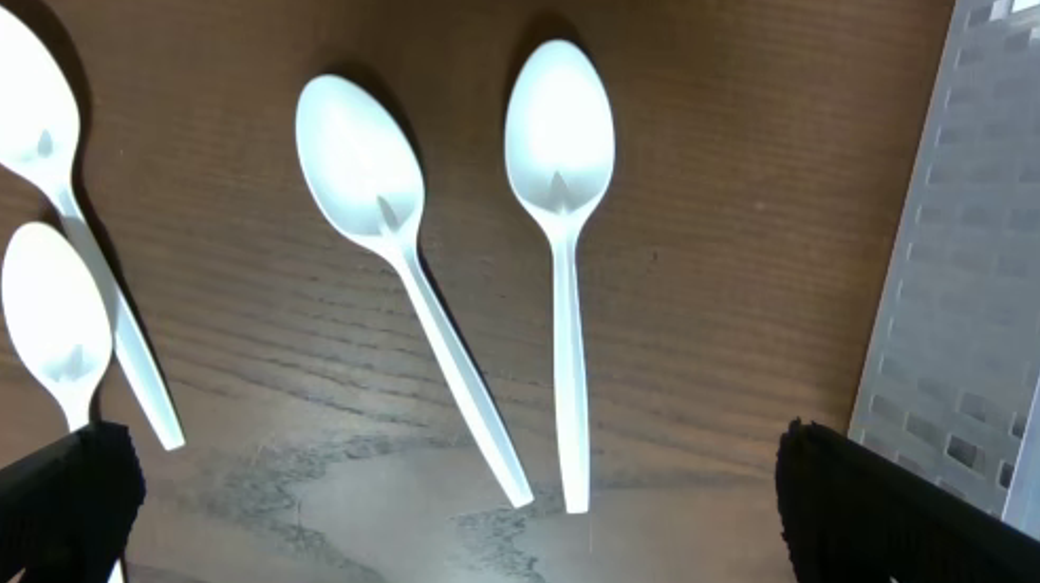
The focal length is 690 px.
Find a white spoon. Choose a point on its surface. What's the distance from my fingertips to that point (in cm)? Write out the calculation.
Where the fingertips would meet: pixel (442, 462), depth: about 9.5 cm
White spoon: pixel (51, 298), depth: about 23.6 cm
Forward = object depth - fingertip depth = 23.6 - 9.5 = 14.1 cm
Right of the fingertips: about -13.7 cm
Down from the fingertips: about -0.6 cm
Total distance = sqrt(forward^2 + right^2 + down^2) = sqrt(14.1^2 + (-13.7)^2 + (-0.6)^2) = 19.7 cm
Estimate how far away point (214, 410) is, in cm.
24.8
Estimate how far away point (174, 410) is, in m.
0.248
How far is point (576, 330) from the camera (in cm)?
24.7
